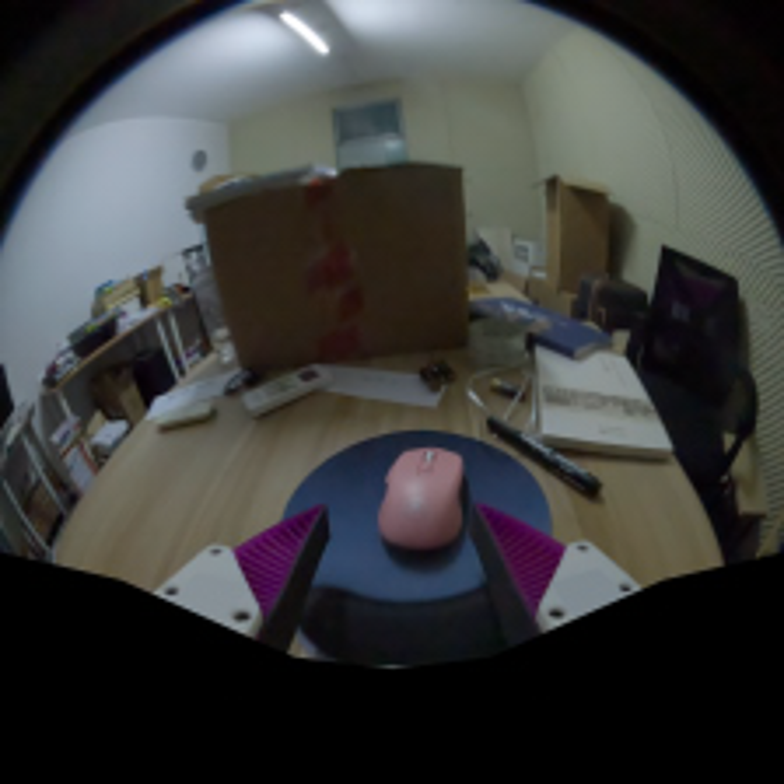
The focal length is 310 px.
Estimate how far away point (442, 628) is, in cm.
14.4
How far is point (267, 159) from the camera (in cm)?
289.6
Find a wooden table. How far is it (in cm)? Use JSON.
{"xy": [211, 474], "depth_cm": 30.1}
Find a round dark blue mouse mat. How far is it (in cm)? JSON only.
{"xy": [365, 603], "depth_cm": 16.8}
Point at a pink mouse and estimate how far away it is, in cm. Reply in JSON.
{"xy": [421, 502], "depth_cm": 20.7}
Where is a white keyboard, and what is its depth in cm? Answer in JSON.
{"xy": [327, 386], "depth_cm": 44.8}
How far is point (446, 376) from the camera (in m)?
0.427
